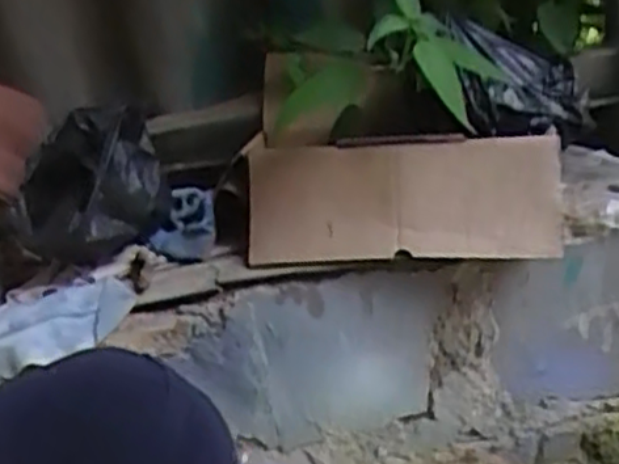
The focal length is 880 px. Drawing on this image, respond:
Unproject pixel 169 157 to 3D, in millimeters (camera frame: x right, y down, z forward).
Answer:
(-171, -91, 1083)

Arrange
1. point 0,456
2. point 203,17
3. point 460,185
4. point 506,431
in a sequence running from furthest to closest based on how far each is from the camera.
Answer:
point 203,17, point 506,431, point 460,185, point 0,456

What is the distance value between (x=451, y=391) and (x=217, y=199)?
0.341 m

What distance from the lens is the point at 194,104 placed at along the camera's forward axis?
1.179 meters

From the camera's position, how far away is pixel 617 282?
988 millimetres

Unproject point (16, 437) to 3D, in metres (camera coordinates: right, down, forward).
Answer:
(-0.134, 0.094, 0.404)

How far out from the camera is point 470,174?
0.883 m

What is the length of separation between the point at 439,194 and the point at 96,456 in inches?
22.23

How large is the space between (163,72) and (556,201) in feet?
1.881

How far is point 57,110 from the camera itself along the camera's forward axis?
121.1 cm

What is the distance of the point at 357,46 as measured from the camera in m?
1.012

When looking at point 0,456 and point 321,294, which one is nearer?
point 0,456

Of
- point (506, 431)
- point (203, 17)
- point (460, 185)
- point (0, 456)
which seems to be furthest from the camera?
point (203, 17)

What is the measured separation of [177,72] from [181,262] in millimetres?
342

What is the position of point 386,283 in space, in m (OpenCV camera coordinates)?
(0.080, 0.054, 0.923)

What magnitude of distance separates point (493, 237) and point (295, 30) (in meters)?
0.342

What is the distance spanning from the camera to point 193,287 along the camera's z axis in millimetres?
926

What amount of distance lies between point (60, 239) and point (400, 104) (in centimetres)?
39.2

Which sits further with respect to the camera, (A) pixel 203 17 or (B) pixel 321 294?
(A) pixel 203 17

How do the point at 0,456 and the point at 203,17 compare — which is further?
the point at 203,17

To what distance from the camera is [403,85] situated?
0.924m

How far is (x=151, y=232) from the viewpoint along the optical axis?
95.1cm

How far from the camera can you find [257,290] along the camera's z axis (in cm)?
91.2
